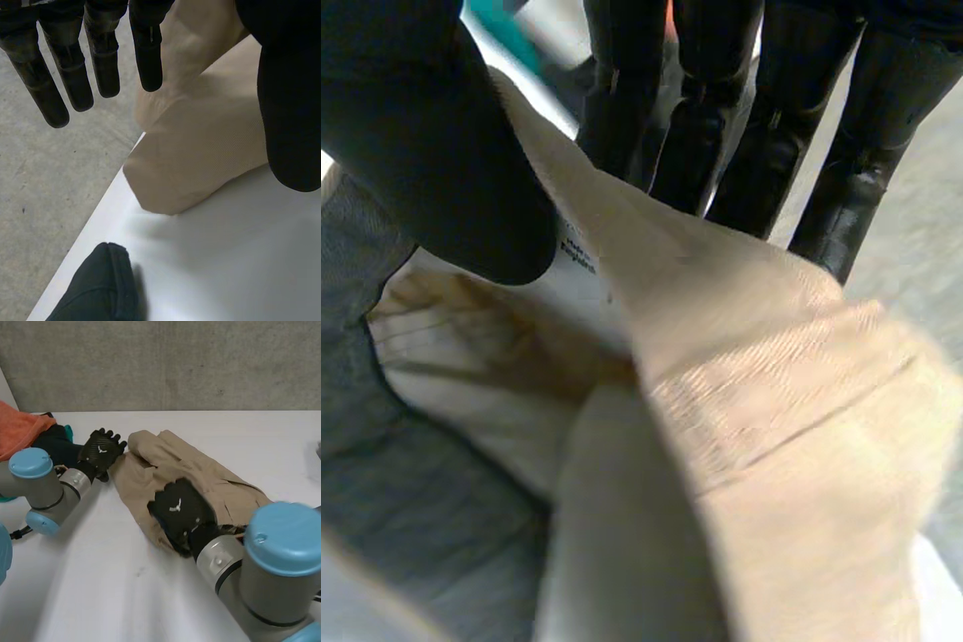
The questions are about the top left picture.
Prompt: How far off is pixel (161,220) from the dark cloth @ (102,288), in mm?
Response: about 76 mm

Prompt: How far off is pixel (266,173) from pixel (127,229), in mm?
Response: about 154 mm

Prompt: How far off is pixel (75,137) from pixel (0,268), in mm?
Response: about 243 mm

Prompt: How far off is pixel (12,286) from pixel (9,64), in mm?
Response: about 370 mm

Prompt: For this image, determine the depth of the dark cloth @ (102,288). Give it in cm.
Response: about 13.6 cm

